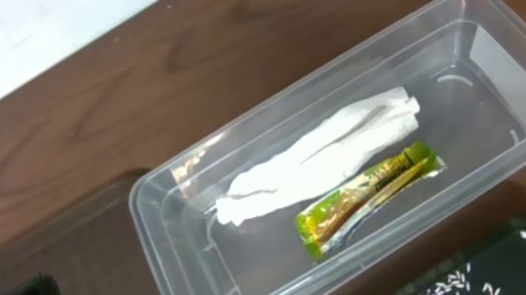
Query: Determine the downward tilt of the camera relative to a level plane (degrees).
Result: 64
